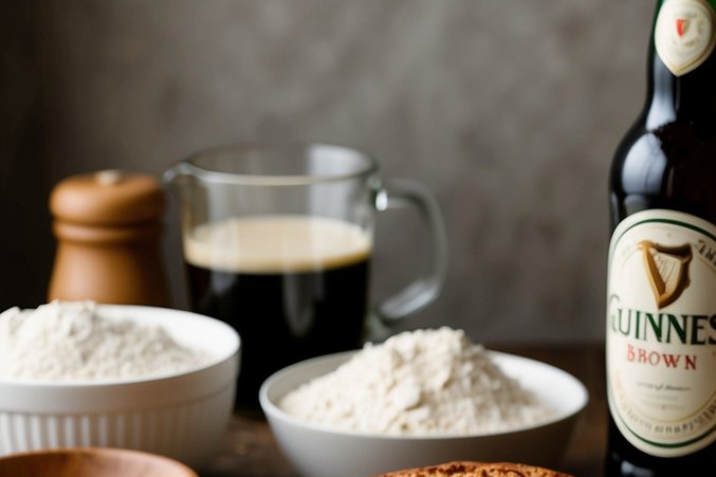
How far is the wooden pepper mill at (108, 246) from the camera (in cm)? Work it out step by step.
Opposite edges: (108, 170), (108, 304)
Actual size ≈ 6.2 cm
Apparent size = 304 - 170 = 134 px
Focal length ≈ 2090 px
Distance = focal length × actual size / apparent size = 2090 × 6.2 / 134 = 96.7 cm
